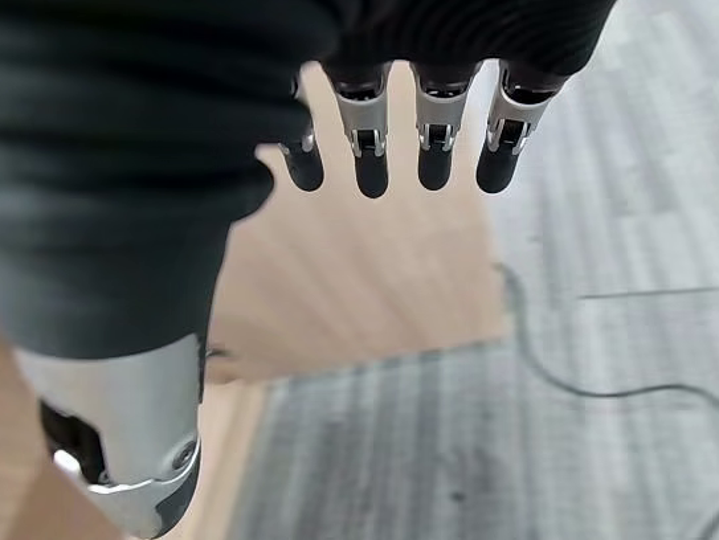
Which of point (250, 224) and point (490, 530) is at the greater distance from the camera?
point (490, 530)
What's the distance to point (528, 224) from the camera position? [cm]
77.0 centimeters
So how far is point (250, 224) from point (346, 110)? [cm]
31.4 centimeters
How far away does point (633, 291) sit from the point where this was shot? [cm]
63.4 centimeters
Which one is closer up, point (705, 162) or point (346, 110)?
point (346, 110)
